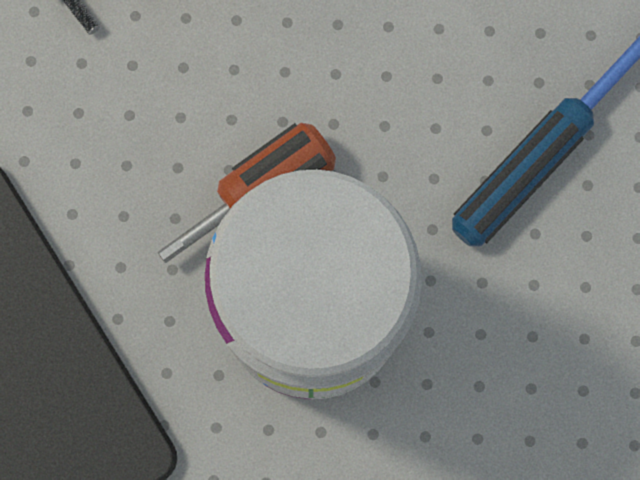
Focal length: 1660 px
Which is nearer to us in this shot, the screwdriver at (534, 159) or the jar at (313, 282)?
The jar
From this vantage point, how far off is the point at (291, 156)? (in centimeters) Roughly is fine.
64 centimetres
Looking at this photo, what's the depth of the point at (155, 54)? (in centimeters) Roughly is fine.
67 centimetres
How far is the screwdriver at (534, 159) to the point at (111, 476)? (in centimeters) Roughly is fine.
20 centimetres
The point at (537, 450) is how far from the camera? (in centimeters) Roughly is fine.
65 centimetres
Camera-to-point at (111, 476) range? (in centimeters) Roughly is fine.
64 centimetres
Is the point at (329, 165) more distant from the camera than 30 centimetres? Write 1 for yes and 0 for no.
1
What's the camera depth reading for the point at (578, 95)? (in centimeters) Roughly is fine.
67 centimetres
